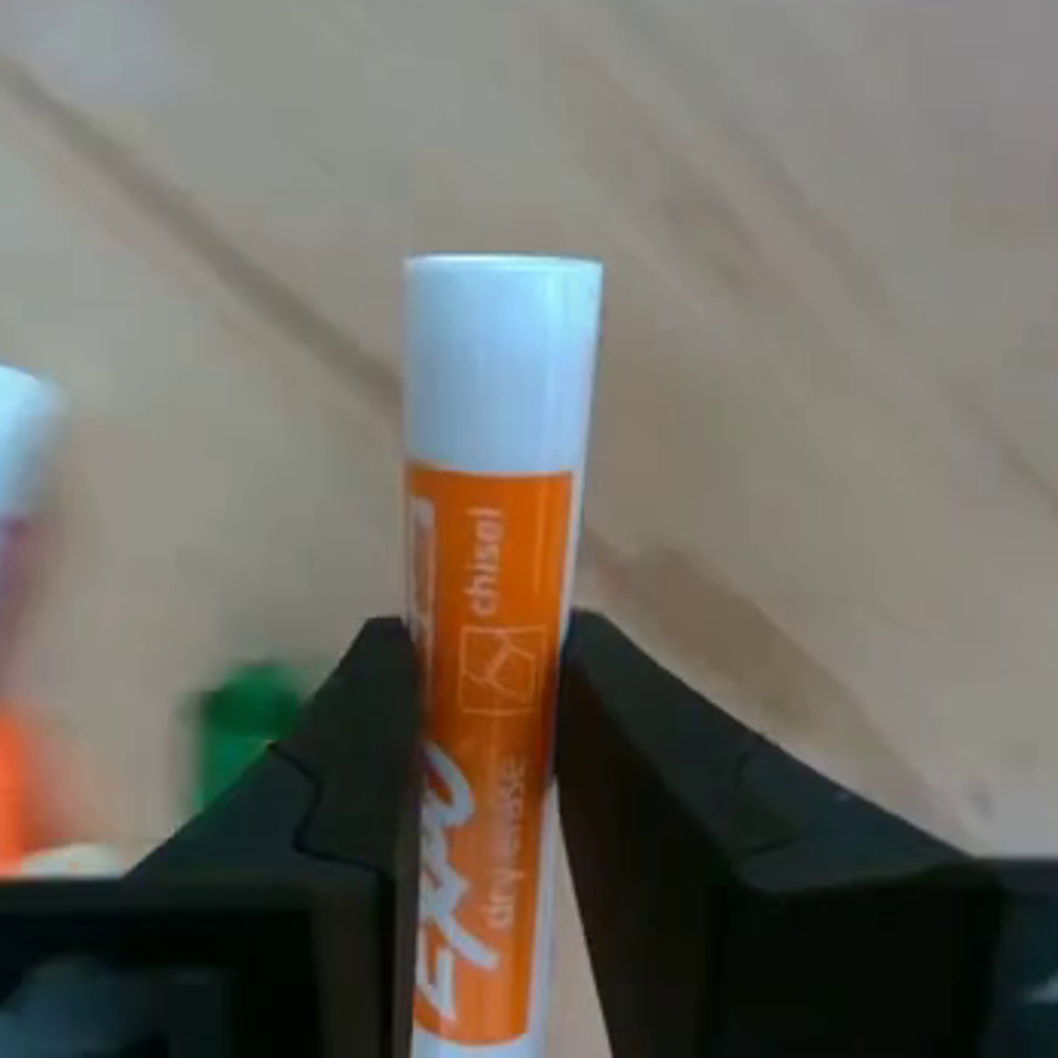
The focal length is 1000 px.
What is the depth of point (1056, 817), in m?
0.13
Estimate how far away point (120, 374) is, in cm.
15.4
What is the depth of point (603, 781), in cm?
8.4
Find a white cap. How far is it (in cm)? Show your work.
Position in the image: (503, 301)
Endpoints: (503, 255), (503, 475)
Size in pixels = 475 - 255 = 220 px
Physical size ≈ 2.0 cm
Depth = focal length · physical size / size in pixels = 1000 · 2.0 / 220 = 9.1 cm
